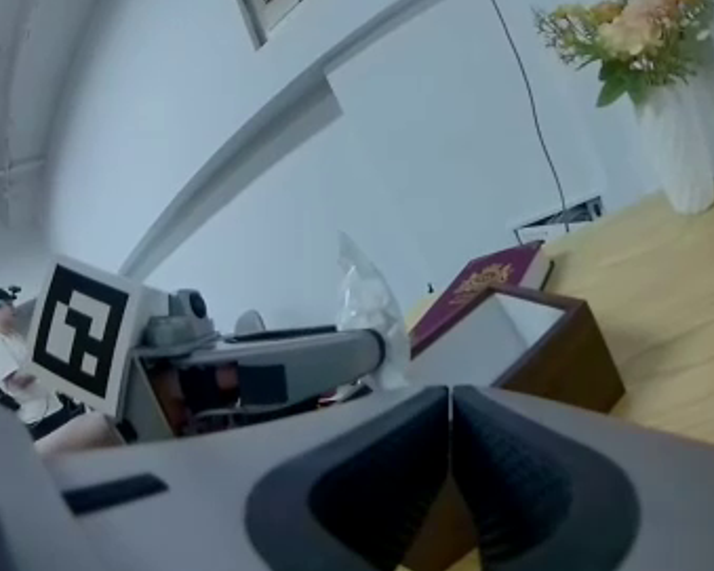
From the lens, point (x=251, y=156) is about 54 in away.
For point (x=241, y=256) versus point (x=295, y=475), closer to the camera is point (x=295, y=475).
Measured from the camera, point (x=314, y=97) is 44 in away.
